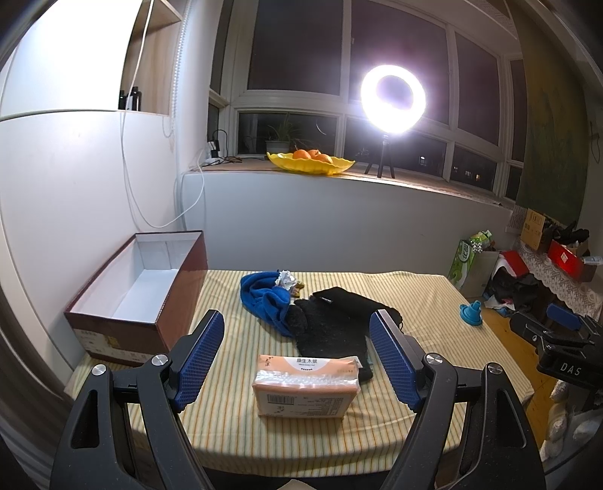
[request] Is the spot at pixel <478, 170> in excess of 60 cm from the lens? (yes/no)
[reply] Yes.
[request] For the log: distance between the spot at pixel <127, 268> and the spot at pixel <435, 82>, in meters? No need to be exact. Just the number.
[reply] 2.07
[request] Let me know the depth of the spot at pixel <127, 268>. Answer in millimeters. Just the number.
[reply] 429
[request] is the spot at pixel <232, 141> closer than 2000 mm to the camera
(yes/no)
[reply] Yes.
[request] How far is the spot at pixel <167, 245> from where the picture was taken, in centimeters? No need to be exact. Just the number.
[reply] 50
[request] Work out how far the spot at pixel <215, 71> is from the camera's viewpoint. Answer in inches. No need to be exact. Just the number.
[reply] 38
